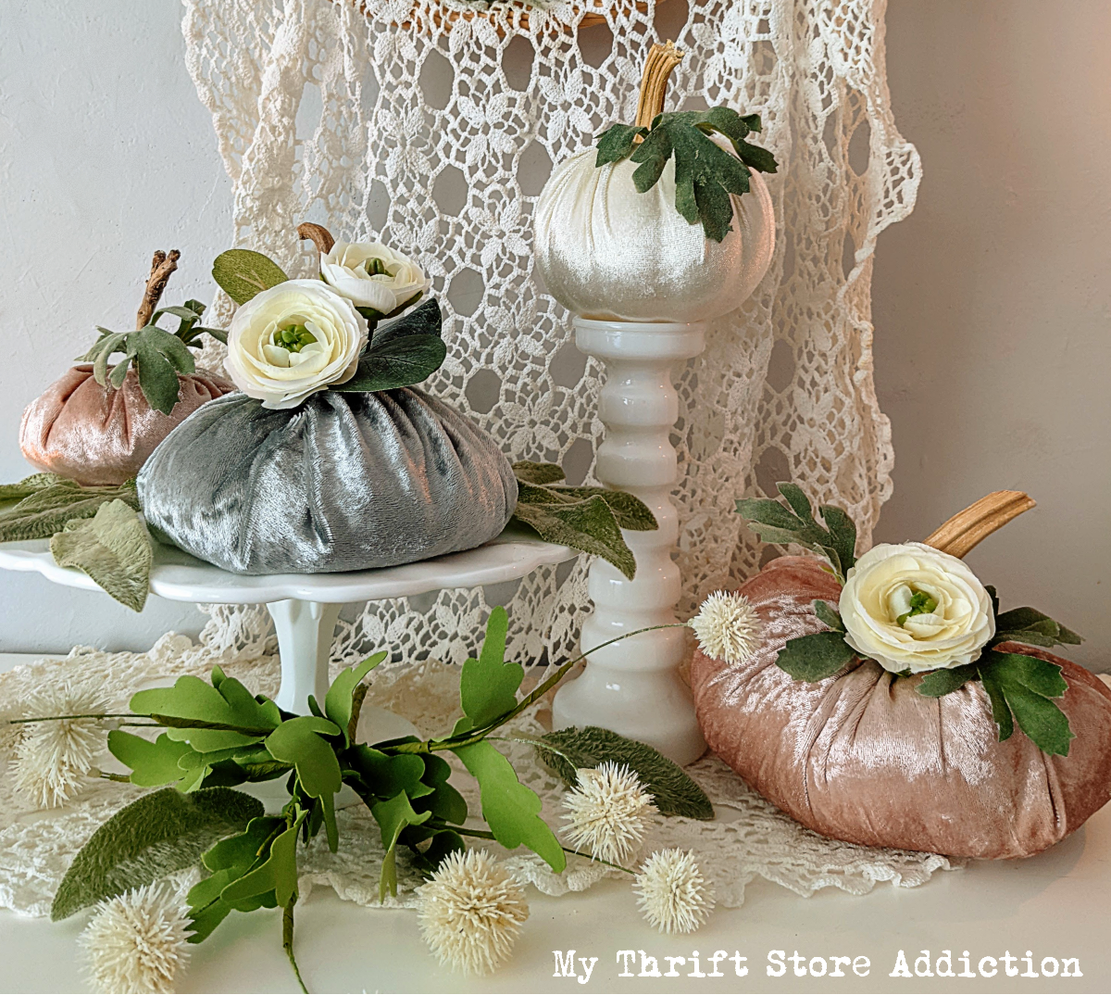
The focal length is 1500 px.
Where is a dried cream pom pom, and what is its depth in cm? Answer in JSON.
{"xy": [59, 744], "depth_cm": 73.3}
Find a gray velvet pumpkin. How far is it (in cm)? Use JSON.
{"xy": [329, 484], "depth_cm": 66.9}
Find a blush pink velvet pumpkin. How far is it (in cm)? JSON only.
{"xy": [106, 423], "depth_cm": 77.6}
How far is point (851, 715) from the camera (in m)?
0.729
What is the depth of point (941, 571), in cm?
73.1
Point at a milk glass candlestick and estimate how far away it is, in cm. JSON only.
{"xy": [655, 588], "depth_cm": 83.6}
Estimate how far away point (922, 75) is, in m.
0.936
